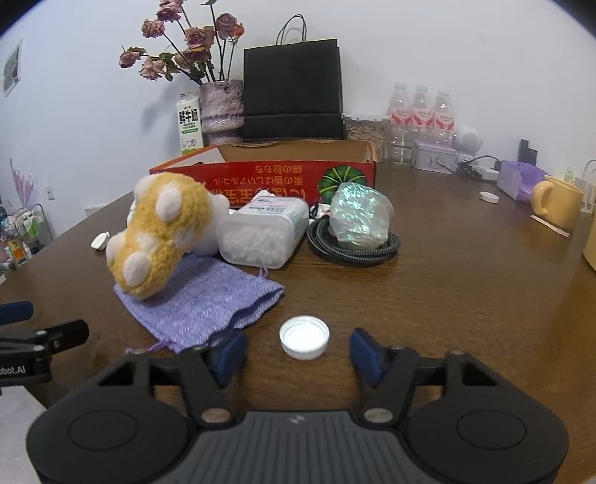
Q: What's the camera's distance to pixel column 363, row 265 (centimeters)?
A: 24.3 cm
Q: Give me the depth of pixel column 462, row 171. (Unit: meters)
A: 0.603 m
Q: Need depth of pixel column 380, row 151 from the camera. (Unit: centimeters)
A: 63.3 cm
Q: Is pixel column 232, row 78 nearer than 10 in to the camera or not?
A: no
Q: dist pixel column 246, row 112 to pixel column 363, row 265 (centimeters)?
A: 60.6 cm
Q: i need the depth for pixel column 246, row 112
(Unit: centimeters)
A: 64.3 cm
